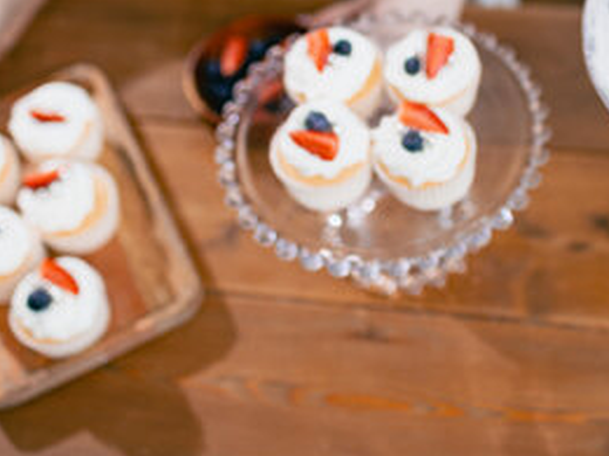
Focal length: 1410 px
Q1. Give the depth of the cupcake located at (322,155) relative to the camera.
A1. Approx. 93.5 cm

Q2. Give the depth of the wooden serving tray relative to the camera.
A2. Approx. 100.4 cm

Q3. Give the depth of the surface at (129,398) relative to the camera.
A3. Approx. 95.2 cm

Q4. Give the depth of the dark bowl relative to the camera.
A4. Approx. 106.2 cm

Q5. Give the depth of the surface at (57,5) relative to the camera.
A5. Approx. 116.2 cm

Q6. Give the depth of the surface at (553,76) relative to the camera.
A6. Approx. 107.1 cm

